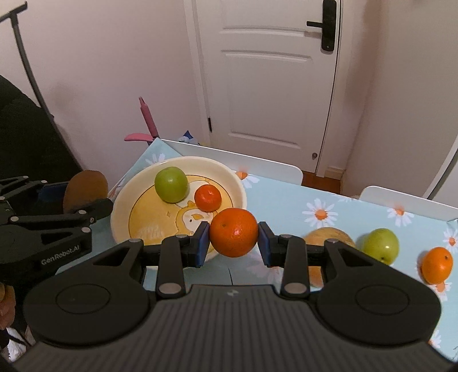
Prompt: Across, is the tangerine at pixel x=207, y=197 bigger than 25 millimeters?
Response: yes

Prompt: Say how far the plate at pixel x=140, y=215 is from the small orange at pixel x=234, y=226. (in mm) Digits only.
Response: 240

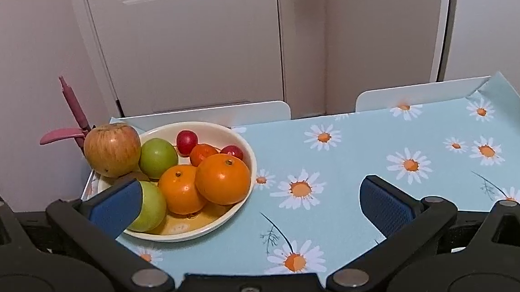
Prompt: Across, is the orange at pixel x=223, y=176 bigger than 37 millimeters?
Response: yes

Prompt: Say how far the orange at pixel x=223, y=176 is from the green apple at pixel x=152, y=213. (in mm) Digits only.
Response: 83

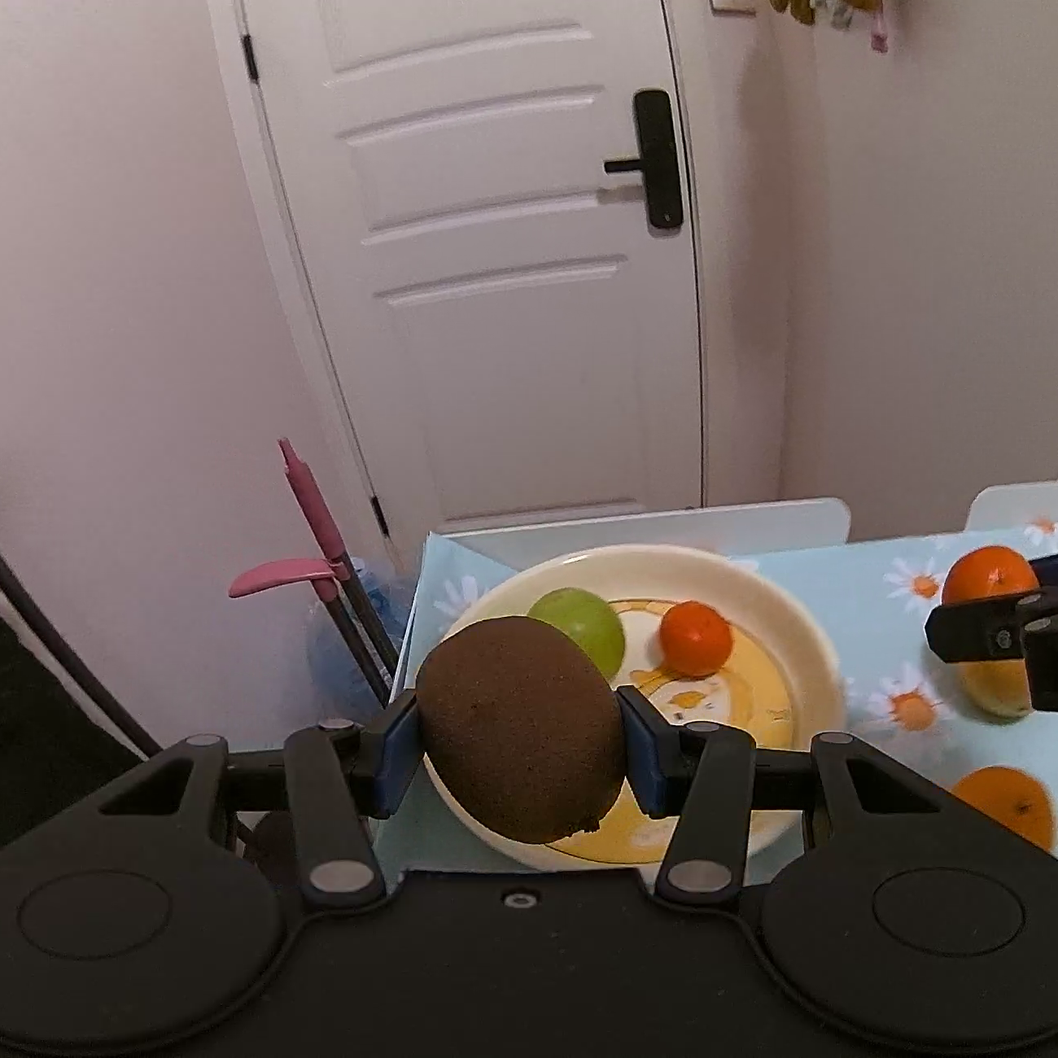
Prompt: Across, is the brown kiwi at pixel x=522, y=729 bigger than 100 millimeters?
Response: no

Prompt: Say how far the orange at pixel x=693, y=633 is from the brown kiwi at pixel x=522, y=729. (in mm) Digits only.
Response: 186

